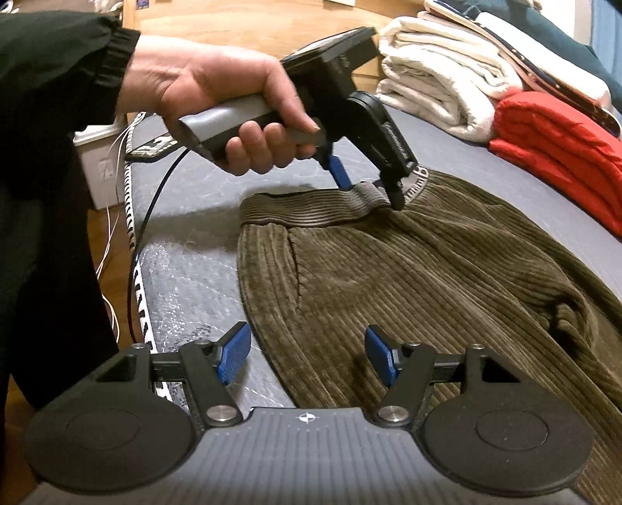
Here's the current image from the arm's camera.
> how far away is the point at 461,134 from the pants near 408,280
31.1 inches.
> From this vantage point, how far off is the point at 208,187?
14.4 inches.
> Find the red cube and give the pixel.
Not in this picture.
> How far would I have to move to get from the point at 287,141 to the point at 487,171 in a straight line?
23.9 inches.
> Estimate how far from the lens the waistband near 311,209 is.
11.8 inches.
